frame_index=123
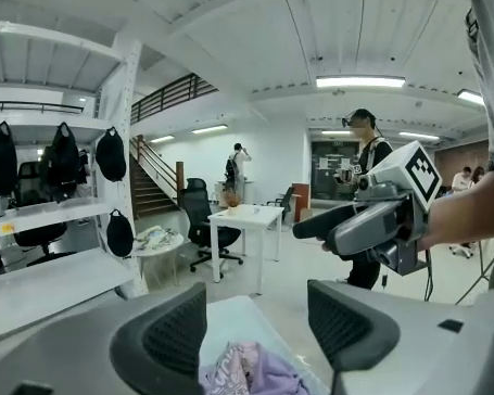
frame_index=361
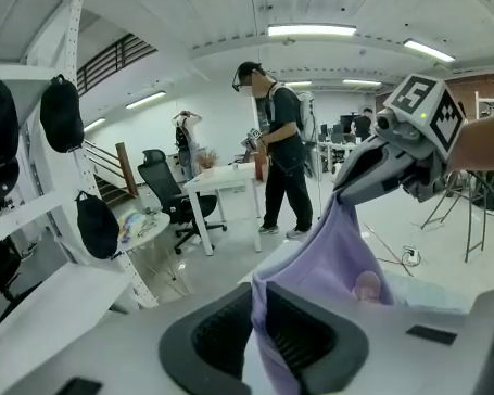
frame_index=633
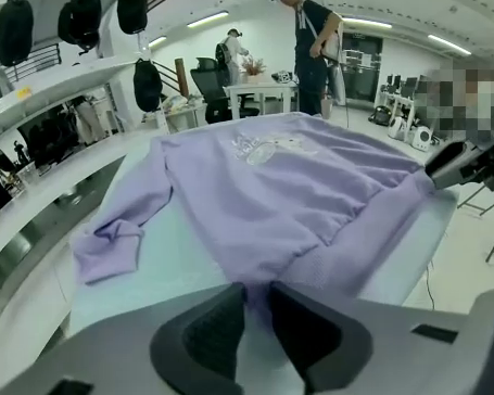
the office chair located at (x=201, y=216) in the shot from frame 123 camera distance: 6.6 ft
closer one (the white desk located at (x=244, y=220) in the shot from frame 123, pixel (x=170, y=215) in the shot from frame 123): The white desk located at (x=244, y=220) in the shot from frame 123
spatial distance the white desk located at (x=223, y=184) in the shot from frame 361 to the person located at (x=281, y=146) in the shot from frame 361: 1.8 ft
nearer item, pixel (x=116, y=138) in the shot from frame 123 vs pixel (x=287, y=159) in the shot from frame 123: Pixel (x=116, y=138) in the shot from frame 123
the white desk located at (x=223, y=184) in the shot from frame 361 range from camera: 4.3 ft
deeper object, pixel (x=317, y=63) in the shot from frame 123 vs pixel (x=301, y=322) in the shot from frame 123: Pixel (x=317, y=63) in the shot from frame 123
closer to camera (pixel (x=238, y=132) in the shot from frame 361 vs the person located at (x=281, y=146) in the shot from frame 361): The person located at (x=281, y=146) in the shot from frame 361
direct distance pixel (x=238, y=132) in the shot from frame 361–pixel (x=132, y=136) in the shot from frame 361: 9.7 ft
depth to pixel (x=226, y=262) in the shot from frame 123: 6.8 ft
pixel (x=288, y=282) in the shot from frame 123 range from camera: 5.4 ft
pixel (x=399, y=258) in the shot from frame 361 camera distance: 3.4 ft
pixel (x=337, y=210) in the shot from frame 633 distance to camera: 0.5 ft
